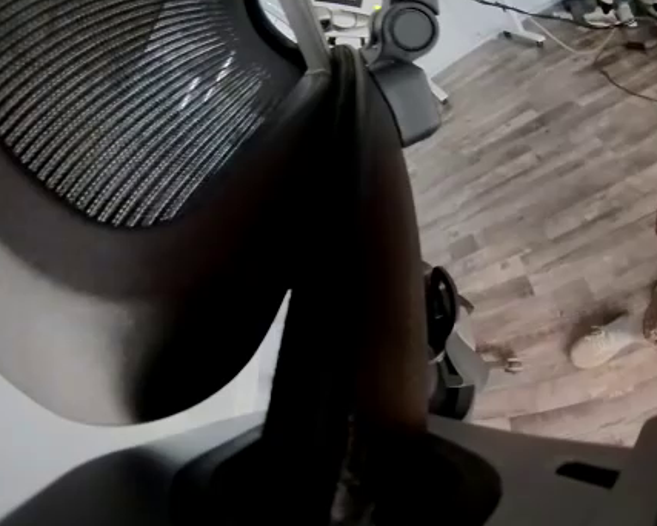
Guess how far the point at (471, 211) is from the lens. 110.2 cm
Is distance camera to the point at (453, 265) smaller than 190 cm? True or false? True
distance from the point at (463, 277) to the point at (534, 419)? 66.2 cm
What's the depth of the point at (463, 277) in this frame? 99.4 cm
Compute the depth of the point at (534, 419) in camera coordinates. 53.3 cm
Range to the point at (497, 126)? 115.8 cm
